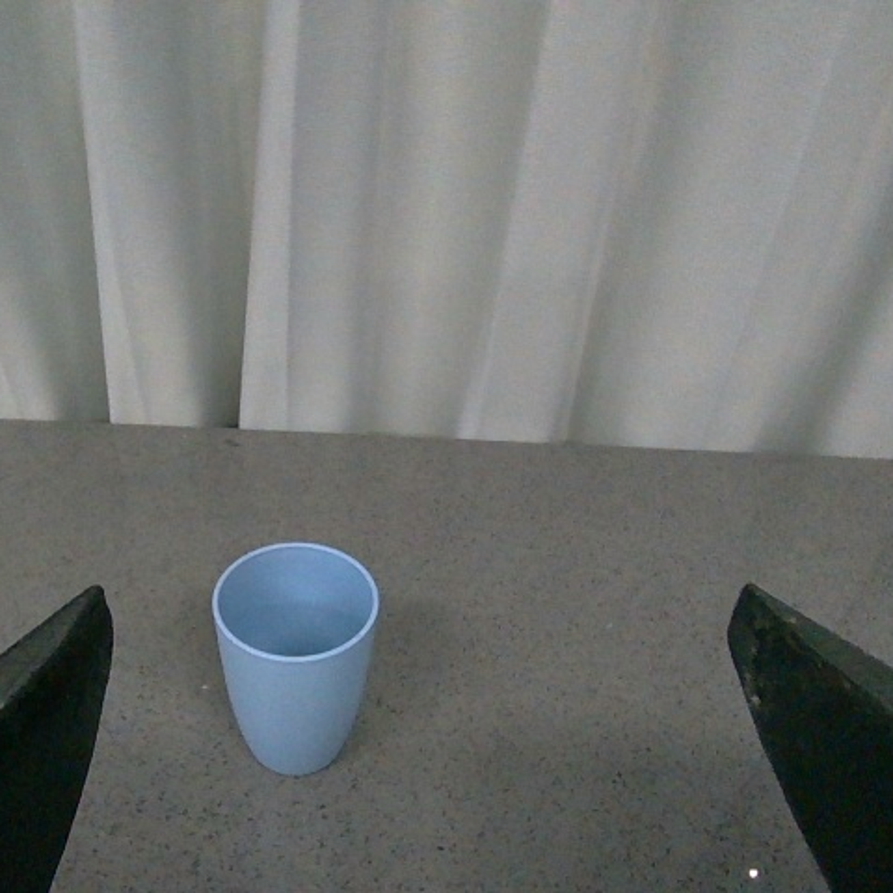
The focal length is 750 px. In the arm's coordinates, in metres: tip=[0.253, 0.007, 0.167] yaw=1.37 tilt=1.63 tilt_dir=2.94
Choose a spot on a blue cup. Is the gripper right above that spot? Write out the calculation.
Blue cup: at (293, 603)
Where the gripper would land: below the image
Offset right in the image ≈ -0.031 m
Offset up in the image ≈ 0.242 m
Image right, in the arm's axes = (cos(yaw), sin(yaw)) = (cos(1.37), sin(1.37)) = (0.199, 0.980)
Image up, in the arm's axes = (-sin(yaw), cos(yaw)) = (-0.980, 0.199)
Move = offset right × image right + offset up × image up = -0.031 × (0.199, 0.980) + 0.242 × (-0.980, 0.199) = (-0.243, 0.018) m
Target = tip + move = (0.253, 0.007) + (-0.243, 0.018) = (0.010, 0.025) m
Length of the move = √((-0.243)² + 0.018²) = 0.244 m
Lined up (within 0.02 m)? 0.244 ≥ 0.02, so no
